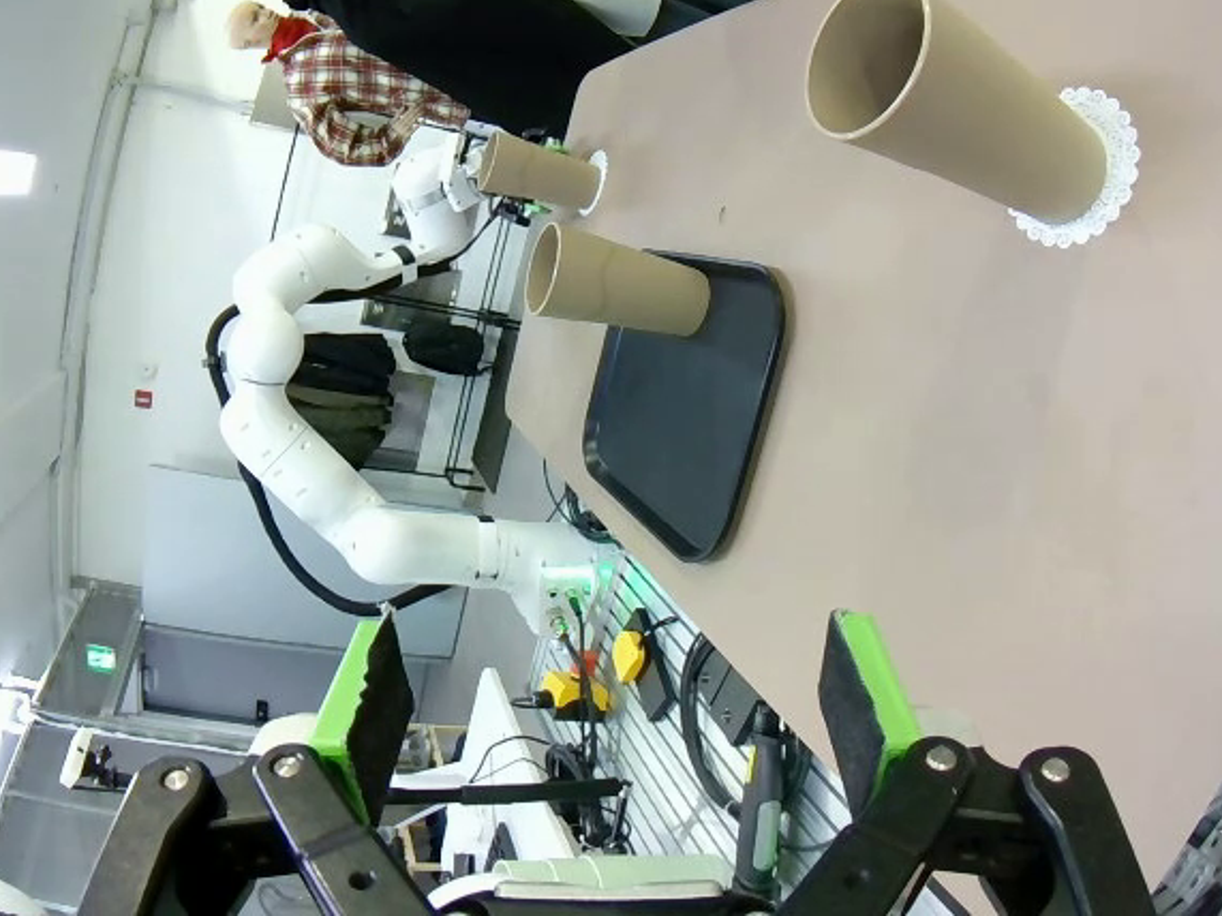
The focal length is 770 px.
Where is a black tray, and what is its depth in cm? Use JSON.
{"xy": [679, 403], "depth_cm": 74.5}
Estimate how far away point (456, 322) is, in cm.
445.3
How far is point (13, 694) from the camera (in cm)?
292.8
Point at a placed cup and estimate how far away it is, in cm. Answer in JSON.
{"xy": [593, 279], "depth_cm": 66.0}
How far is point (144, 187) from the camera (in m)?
3.751
